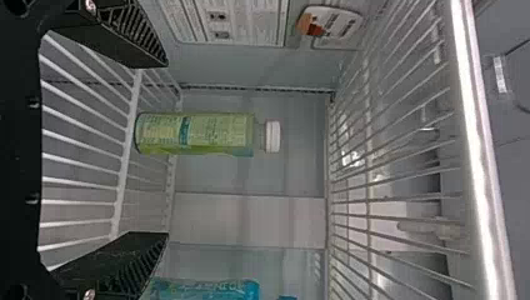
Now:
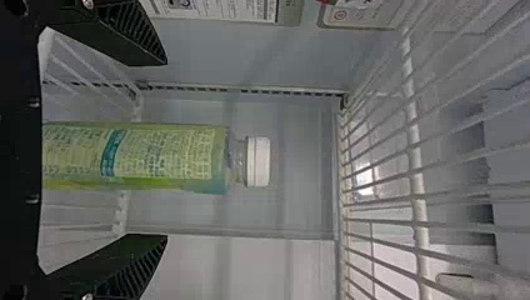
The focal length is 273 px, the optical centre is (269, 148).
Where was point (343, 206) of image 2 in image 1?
[330, 173]
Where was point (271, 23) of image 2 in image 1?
[281, 46]
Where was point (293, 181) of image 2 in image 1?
[295, 157]
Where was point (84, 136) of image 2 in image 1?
[167, 120]
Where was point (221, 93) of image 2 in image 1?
[242, 91]
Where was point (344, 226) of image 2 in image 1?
[331, 187]
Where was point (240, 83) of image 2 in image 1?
[256, 84]
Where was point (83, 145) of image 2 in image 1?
[167, 125]
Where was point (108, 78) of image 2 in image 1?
[163, 81]
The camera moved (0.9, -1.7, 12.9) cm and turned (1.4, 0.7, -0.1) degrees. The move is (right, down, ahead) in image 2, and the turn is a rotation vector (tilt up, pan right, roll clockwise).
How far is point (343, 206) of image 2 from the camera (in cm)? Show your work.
Same point in image 1: (330, 173)
Lens distortion: small
With the camera's turn undone = (330, 173) rotated by (-1.4, -0.7, 0.1) degrees = (327, 180)
Disparity in y = 180 - 206 = -26 px
Pixels from centre = 180 - 148 = 32 px
Depth = (focal length · move down - pixels from centre · move ahead) / disparity = (273 · (-1.7) - 32 · 12.9) / (-26) = (-464.1 - 412.8) / (-26) = -876.9 / (-26) = 33.7 cm
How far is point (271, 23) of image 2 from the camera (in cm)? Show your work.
Same point in image 1: (281, 46)
Lens distortion: small
With the camera's turn undone = (281, 46) rotated by (-1.4, -0.7, 0.1) degrees = (278, 54)
Disparity in y = 54 - 23 = 31 px
Pixels from centre = 54 - 148 = -94 px
Depth = (focal length · move down - pixels from centre · move ahead) / disparity = (273 · (-1.7) - (-94) · 12.9) / 31 = (-464.1 - (-1212.6)) / 31 = 748.5 / 31 = 24.1 cm
